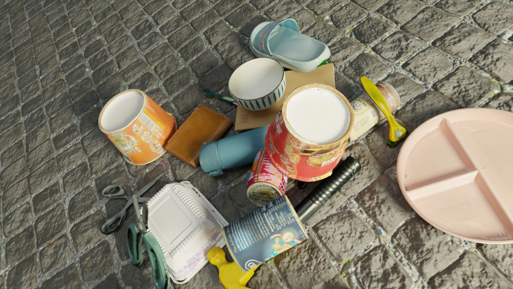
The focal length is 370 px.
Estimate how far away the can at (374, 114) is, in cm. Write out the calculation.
Edge pixels: (349, 136), (400, 99)
Real size across the view ≈ 11.3 cm
Apparent size = sqrt((400 - 349)^2 + (136 - 99)^2) = 63 px
Depth = focal length * real size / apparent size = 370 * 11.3 / 63 = 66.4 cm
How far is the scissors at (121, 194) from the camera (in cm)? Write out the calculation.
Edge pixels: (101, 233), (164, 172)
Real size across the view ≈ 18.4 cm
Apparent size = sqrt((164 - 101)^2 + (233 - 172)^2) = 88 px
Depth = focal length * real size / apparent size = 370 * 18.4 / 88 = 77.4 cm
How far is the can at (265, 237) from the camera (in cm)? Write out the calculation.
Edge pixels: (229, 251), (298, 215)
Real size across the view ≈ 11.8 cm
Apparent size = sqrt((298 - 229)^2 + (251 - 215)^2) = 78 px
Depth = focal length * real size / apparent size = 370 * 11.8 / 78 = 56.0 cm
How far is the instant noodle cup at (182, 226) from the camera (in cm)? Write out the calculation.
Edge pixels: (151, 198), (208, 262)
Real size across the view ≈ 15.6 cm
Apparent size = sqrt((208 - 151)^2 + (262 - 198)^2) = 86 px
Depth = focal length * real size / apparent size = 370 * 15.6 / 86 = 67.1 cm
